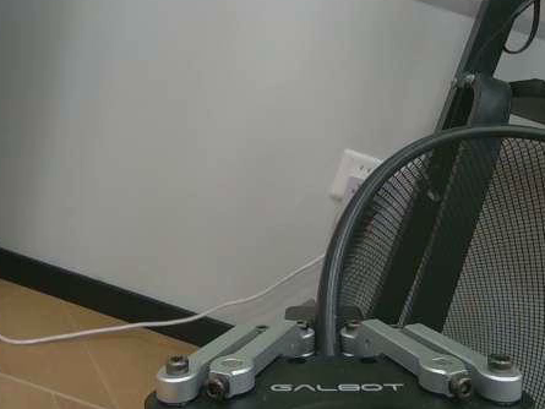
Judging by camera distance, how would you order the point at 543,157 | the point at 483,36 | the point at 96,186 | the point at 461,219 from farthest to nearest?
the point at 96,186
the point at 543,157
the point at 483,36
the point at 461,219

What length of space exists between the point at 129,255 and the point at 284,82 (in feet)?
1.374

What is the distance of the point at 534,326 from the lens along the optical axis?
0.822 meters

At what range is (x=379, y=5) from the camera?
0.751m

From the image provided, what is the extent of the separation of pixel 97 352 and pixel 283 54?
57.3 centimetres

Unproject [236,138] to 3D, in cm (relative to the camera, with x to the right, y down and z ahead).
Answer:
(-6.0, -11.2, 82.5)

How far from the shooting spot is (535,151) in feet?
2.485

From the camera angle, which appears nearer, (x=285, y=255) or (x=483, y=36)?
(x=483, y=36)

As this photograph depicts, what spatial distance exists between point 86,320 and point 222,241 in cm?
28.1

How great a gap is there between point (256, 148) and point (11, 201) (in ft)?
1.532

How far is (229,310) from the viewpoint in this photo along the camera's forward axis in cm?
89.1

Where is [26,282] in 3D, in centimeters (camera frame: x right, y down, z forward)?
(-46.0, 14.5, 92.4)

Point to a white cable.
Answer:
(88,332)

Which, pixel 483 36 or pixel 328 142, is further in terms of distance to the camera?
pixel 328 142

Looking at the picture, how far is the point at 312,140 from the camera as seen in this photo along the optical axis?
31.80 inches

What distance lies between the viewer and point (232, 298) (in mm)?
885

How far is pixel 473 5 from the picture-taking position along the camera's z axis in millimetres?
731

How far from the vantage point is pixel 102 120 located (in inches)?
33.51
